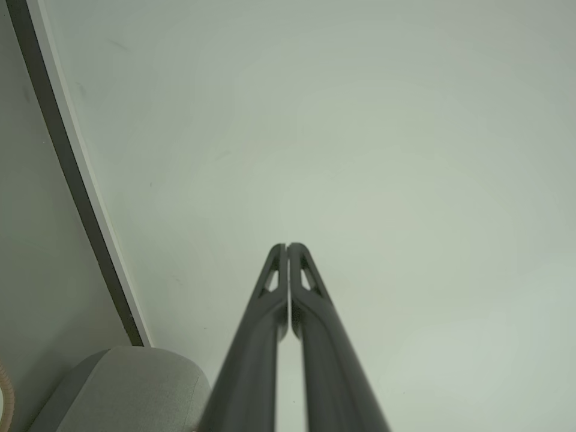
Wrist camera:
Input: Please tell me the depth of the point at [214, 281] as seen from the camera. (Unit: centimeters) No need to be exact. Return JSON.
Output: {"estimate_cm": 78}
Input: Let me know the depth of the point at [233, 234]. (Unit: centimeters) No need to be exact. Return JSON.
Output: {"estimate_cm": 71}
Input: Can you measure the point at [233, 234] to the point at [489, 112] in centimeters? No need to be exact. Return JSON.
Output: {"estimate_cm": 60}
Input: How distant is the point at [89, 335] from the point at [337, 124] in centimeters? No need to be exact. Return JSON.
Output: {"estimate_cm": 79}
